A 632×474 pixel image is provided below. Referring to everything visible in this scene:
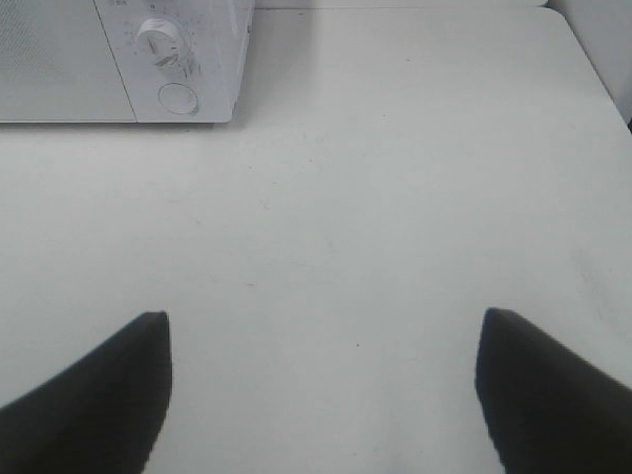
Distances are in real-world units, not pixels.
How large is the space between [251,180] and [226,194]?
0.090ft

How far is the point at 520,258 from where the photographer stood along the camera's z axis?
1.402 feet

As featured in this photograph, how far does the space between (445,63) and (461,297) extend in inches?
12.55

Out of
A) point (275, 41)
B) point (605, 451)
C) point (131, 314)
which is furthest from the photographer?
point (275, 41)

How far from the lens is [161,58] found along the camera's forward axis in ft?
1.445

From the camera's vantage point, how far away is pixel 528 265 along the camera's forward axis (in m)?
0.422

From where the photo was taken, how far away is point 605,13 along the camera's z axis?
58.5cm

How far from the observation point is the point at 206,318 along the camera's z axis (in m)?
0.401

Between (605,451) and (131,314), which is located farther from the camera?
(131,314)

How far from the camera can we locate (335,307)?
0.403 metres

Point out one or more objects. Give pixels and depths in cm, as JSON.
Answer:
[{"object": "microwave", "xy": [113, 47], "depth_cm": 45.3}]

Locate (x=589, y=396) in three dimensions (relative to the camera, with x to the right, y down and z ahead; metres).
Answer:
(0.042, 0.024, 0.082)

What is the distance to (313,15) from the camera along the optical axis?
2.210ft

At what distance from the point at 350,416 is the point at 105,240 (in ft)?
0.824

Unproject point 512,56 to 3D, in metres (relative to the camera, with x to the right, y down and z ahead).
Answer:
(0.231, -0.213, 0.608)

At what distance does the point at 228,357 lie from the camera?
1.248 ft

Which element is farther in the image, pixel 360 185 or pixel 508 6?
pixel 508 6

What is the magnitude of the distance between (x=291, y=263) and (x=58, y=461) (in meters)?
0.357
